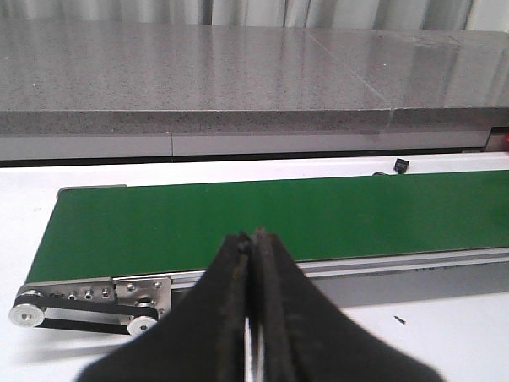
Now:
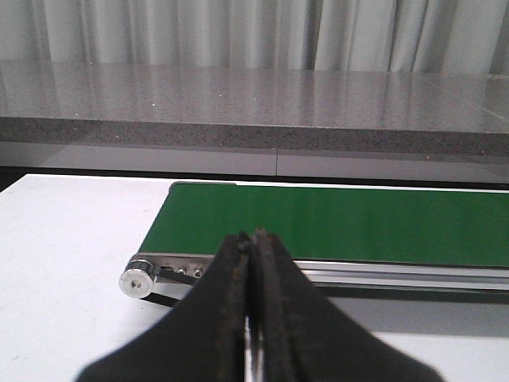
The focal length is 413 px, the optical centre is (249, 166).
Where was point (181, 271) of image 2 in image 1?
[72, 296]
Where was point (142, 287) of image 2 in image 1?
[33, 318]
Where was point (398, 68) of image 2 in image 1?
[293, 22]
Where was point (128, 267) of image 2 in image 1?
[17, 301]
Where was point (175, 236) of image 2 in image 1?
[64, 257]
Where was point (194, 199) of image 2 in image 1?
[83, 208]
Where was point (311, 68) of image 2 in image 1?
[208, 23]
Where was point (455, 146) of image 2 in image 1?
[332, 123]
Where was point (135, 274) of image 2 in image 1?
[25, 308]
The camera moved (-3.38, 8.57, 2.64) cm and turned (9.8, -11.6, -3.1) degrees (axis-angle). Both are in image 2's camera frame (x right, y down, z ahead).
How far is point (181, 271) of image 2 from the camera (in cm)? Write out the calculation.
Match in image 1: (72, 296)
Lens distortion: small
Without the rotation = (72, 296) rotated by (-9.8, 11.6, 3.1) degrees = (148, 359)
Shift in y = 359 − 271 = 88 px
Pixels from centre = 359 − 166 = 193 px
Depth = (focal length × move down − pixels from centre × move ahead) ÷ shift = (413 × 8.57 − 193 × 2.64) ÷ 88 = (3539.41 − 509.52) ÷ 88 = 3029.89 ÷ 88 = 34.4 cm
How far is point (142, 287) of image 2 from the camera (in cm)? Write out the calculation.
Match in image 1: (33, 318)
Lens distortion: small
Without the rotation = (33, 318) rotated by (-9.8, 11.6, 3.1) degrees = (109, 377)
Shift in y = 377 − 287 = 90 px
Pixels from centre = 377 − 166 = 211 px
Depth = (focal length × move down − pixels from centre × move ahead) ÷ shift = (413 × 8.57 − 211 × 2.64) ÷ 90 = (3539.41 − 557.04) ÷ 90 = 2982.37 ÷ 90 = 33.1 cm
